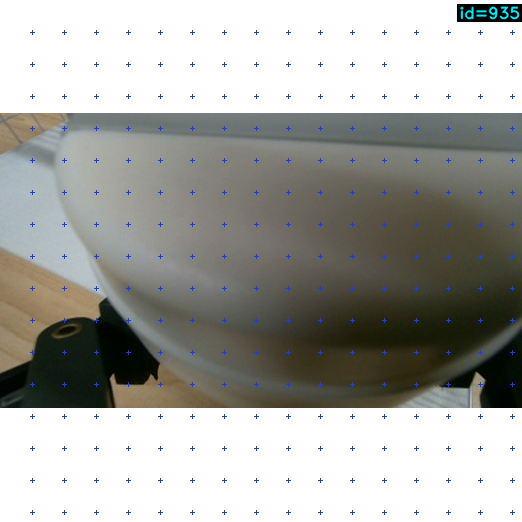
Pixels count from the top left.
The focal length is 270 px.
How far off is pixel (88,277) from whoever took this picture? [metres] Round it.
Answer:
0.16
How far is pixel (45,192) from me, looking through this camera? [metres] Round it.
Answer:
0.21
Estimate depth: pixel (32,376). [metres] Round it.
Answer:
0.05
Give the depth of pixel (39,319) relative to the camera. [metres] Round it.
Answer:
0.16
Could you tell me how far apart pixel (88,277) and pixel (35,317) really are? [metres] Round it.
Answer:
0.04
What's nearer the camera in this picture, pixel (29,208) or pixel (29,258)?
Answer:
pixel (29,258)
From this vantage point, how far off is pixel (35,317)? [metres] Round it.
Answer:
0.16
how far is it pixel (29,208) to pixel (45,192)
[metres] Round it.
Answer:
0.02
